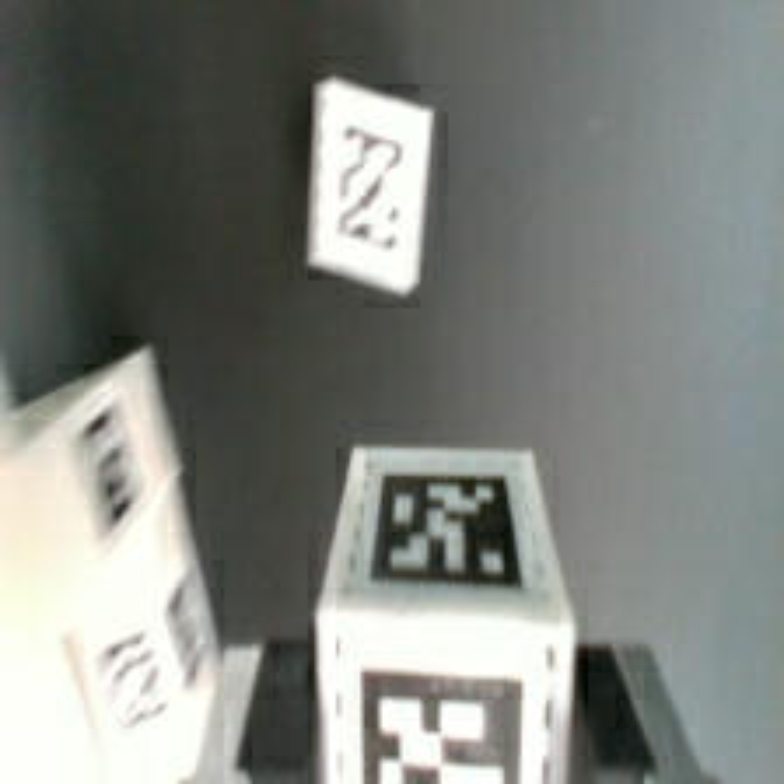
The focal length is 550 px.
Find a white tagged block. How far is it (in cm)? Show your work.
Pixel: (372, 152)
Opposite edges: (312, 182), (424, 191)
Size in pixels = √((424 − 312)² + (191 − 182)²) = 112 px
Physical size ≈ 3.4 cm
Depth = focal length × physical size / size in pixels = 550 × 3.4 / 112 = 16.7 cm
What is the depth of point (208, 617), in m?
0.227
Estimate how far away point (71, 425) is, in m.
0.167
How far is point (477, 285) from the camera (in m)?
0.202
